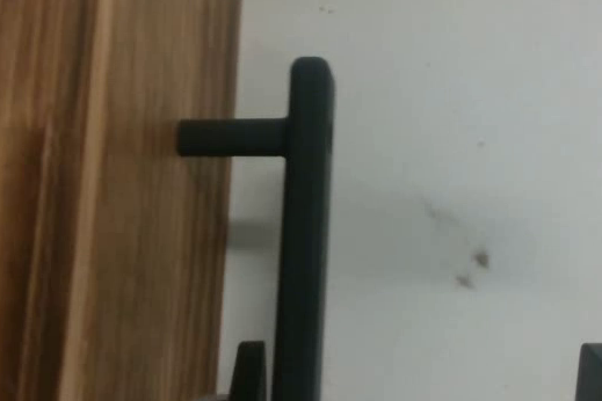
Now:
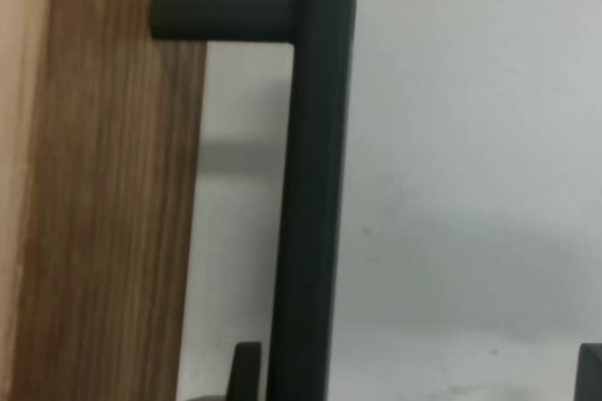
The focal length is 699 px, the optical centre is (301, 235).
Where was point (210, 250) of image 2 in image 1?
[573, 327]
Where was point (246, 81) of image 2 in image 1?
[596, 169]
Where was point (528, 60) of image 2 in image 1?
out of view
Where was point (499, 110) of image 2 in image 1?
out of view
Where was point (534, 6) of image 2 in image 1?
out of view
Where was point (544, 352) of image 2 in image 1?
out of view
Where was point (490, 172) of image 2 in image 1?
out of view
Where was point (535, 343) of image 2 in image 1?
out of view
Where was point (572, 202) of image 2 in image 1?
out of view
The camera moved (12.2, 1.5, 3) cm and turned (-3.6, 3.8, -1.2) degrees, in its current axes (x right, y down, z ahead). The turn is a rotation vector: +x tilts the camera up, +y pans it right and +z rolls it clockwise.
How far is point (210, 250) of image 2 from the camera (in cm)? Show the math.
Match in image 1: (573, 327)
Lens distortion: small
Without the rotation = (573, 327) rotated by (3.6, -3.8, 1.2) degrees = (518, 286)
Shift in x = 518 - 210 = 308 px
Pixels from centre = 518 - 301 = 217 px
Depth = (focal length × move right - pixels from centre × move ahead) / shift = (699 × 12.2 - 217 × 3) / 308 = (8527.8 - 651) / 308 = 7876.8 / 308 = 25.6 cm
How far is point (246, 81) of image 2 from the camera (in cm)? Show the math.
Match in image 1: (596, 169)
Lens distortion: small
Without the rotation = (596, 169) rotated by (3.6, -3.8, 1.2) degrees = (547, 132)
Shift in x = 547 - 246 = 301 px
Pixels from centre = 547 - 301 = 246 px
Depth = (focal length × move right - pixels from centre × move ahead) / shift = (699 × 12.2 - 246 × 3) / 301 = (8527.8 - 738) / 301 = 7789.8 / 301 = 25.9 cm
